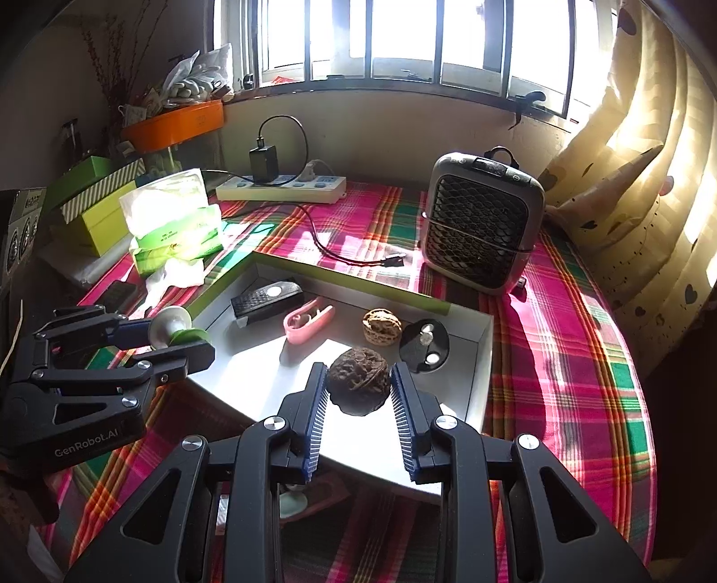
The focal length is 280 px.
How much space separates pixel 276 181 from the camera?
0.465m

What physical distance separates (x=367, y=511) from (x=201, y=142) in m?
0.737

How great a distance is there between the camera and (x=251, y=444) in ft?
0.220

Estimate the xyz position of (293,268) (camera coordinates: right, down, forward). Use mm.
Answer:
(-60, -31, 260)

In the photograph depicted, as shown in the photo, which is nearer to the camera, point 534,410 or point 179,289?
point 534,410

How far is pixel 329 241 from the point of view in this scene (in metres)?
0.345

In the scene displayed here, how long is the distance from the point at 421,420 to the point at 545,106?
0.617 m

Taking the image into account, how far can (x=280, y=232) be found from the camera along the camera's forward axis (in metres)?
0.364

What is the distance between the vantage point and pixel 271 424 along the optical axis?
7.6cm

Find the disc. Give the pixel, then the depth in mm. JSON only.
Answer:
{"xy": [423, 345], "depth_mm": 199}

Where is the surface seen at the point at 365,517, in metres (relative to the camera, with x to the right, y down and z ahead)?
(0.006, 0.131, 0.130)

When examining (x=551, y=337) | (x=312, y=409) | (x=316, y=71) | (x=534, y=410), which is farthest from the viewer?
(x=316, y=71)

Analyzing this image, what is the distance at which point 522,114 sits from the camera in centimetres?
36.8

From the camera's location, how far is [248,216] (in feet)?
1.354

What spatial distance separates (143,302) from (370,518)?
1.065 ft

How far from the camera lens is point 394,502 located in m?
0.137

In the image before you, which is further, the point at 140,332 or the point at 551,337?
the point at 551,337

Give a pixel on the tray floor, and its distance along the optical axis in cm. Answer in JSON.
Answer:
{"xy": [268, 371], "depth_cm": 20.5}

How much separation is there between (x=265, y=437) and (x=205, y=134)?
70.5cm
